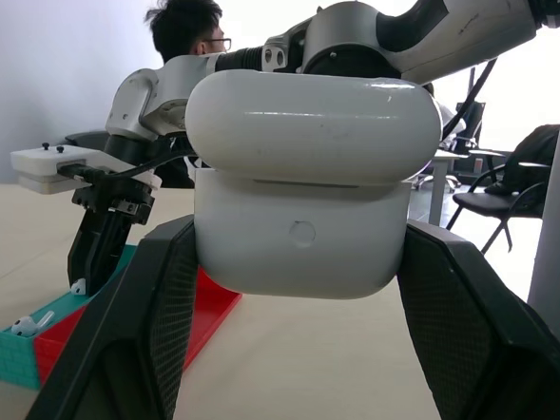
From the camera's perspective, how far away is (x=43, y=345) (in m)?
0.24

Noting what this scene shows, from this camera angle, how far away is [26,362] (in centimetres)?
25.0

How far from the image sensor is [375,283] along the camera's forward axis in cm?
8.7

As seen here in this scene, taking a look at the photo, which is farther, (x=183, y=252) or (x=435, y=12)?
(x=435, y=12)

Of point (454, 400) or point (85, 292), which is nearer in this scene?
point (454, 400)

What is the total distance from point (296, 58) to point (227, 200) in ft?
0.82

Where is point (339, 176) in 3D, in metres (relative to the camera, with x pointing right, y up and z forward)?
(0.012, 0.007, 0.078)

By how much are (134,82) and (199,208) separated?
0.29 m

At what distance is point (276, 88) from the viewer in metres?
0.08

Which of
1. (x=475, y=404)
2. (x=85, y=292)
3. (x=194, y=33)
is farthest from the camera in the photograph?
(x=194, y=33)

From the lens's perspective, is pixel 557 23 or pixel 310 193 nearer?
pixel 310 193

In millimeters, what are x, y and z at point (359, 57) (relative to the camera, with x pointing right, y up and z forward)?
(57, 109, 266)

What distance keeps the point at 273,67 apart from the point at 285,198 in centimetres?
24.6

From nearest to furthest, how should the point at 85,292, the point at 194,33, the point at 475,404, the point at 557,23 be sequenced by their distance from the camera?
the point at 475,404
the point at 557,23
the point at 85,292
the point at 194,33

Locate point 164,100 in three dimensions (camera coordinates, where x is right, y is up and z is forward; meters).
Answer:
(-0.099, 0.094, 0.316)

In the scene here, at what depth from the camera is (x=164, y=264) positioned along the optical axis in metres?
0.07

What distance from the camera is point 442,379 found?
0.236ft

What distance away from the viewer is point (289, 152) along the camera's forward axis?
0.07m

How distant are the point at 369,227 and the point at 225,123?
3.8 centimetres

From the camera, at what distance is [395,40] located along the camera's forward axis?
0.879 ft

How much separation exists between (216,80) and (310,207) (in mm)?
34

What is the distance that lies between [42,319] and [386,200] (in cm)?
31.4

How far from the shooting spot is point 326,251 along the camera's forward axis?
0.278 ft
